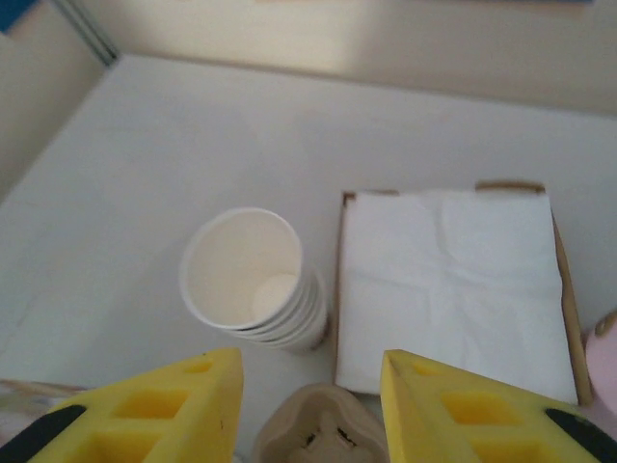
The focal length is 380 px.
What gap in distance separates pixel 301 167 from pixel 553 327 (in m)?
0.346

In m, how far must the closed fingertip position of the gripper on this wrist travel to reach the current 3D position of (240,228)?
0.203

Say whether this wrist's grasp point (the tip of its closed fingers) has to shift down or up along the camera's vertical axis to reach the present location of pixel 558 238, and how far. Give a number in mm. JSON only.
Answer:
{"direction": "up", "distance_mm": 27}

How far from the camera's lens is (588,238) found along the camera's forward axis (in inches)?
15.65

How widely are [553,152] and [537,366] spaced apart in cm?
26.6

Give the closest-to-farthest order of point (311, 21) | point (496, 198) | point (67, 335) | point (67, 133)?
1. point (496, 198)
2. point (67, 335)
3. point (311, 21)
4. point (67, 133)

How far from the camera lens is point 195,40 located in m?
0.662

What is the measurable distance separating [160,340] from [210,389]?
16.89 inches

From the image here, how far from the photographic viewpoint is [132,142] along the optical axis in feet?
2.067

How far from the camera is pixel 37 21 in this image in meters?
0.664

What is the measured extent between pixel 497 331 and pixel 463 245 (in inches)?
3.45

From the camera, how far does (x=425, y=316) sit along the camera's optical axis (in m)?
0.361

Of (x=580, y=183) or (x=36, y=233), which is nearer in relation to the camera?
(x=580, y=183)

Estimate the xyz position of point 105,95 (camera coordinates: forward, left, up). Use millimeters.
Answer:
(709, 379, 258)

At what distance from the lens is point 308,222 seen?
0.485 m

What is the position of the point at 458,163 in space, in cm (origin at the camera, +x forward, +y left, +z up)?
(47.6, -19.1, 8.6)

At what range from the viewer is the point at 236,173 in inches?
21.62

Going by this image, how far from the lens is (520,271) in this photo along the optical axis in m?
0.358

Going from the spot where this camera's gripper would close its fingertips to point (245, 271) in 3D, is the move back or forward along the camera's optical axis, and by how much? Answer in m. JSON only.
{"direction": "forward", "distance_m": 0.235}

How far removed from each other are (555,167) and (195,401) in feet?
1.651

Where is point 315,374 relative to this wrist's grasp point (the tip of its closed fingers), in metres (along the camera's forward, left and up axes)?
(0.304, -0.008, -0.117)

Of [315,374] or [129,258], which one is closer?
[315,374]

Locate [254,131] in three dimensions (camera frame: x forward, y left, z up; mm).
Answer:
(579, 79, 152)

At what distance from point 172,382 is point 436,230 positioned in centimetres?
36.1

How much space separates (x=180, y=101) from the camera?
2.130 feet

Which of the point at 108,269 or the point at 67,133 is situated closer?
the point at 108,269

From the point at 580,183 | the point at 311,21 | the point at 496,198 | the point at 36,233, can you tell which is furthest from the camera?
the point at 36,233
